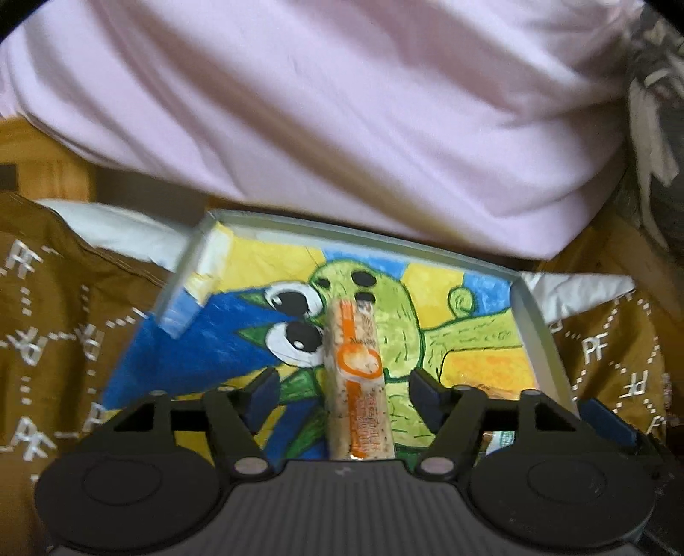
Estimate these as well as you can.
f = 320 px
(1) Estimate depth: the spot at pixel (504,369).
Solution: The depth of the spot at pixel (504,369) is 274 mm.
(2) Estimate how far from the lens the spot at pixel (409,433) is.
Solution: Along the camera's viewing axis, the spot at pixel (409,433) is 215 mm out.
(3) How far off is the spot at pixel (169,112) from whoever took this picture?
Solution: The distance from the camera to the spot at pixel (169,112) comes out to 205 mm.
(4) Estimate the distance from the camera to the spot at pixel (161,344).
Solution: Relative to the camera, the spot at pixel (161,344) sits at a depth of 197 mm.
(5) Estimate the distance from the camera to the spot at pixel (340,49).
Solution: From where the picture was taken, the spot at pixel (340,49) is about 220 mm away.
(6) Determine the distance from the spot at pixel (504,369) to the spot at pixel (340,49).
Solution: From the spot at pixel (504,369) to the spot at pixel (340,49) it is 336 mm.
(7) At what distance from the camera does the spot at pixel (596,346) appear?
Solution: The spot at pixel (596,346) sits 248 mm from the camera.
